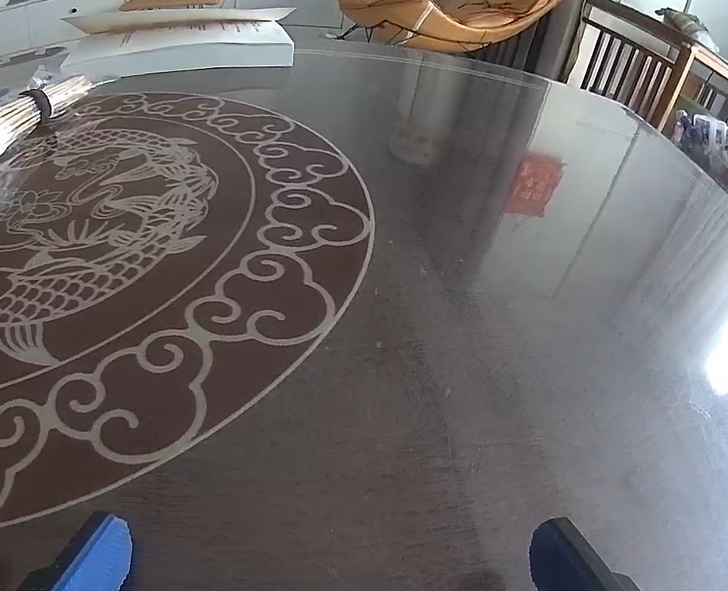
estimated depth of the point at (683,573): 12.9 cm
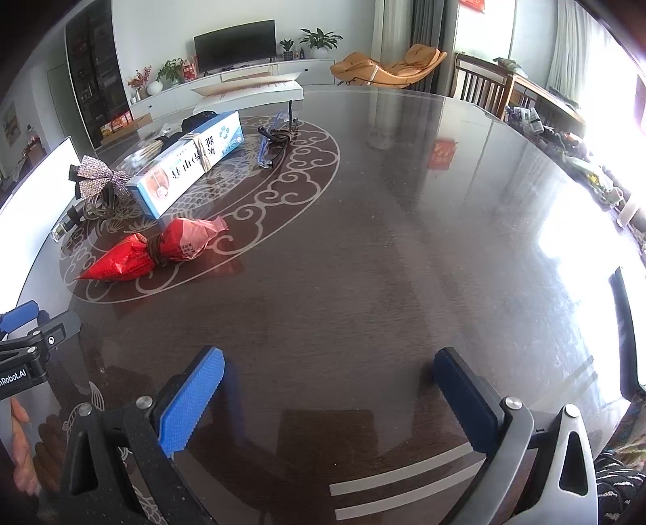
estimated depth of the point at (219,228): 17.8 cm
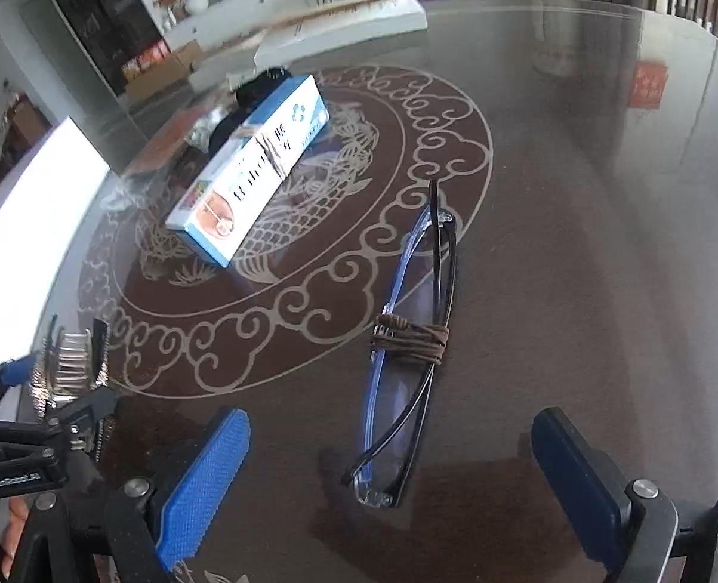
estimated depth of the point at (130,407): 20.1 cm
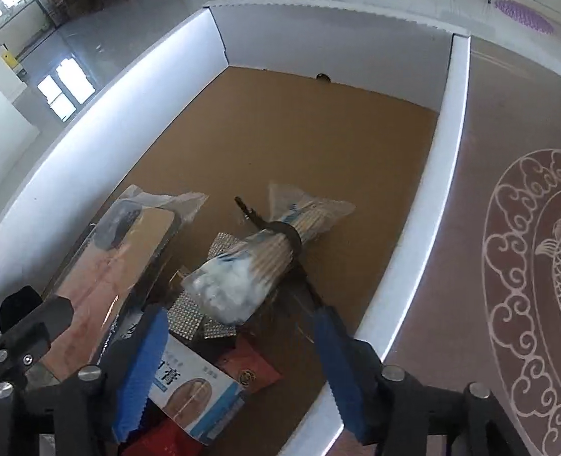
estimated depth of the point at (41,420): 5.3 cm
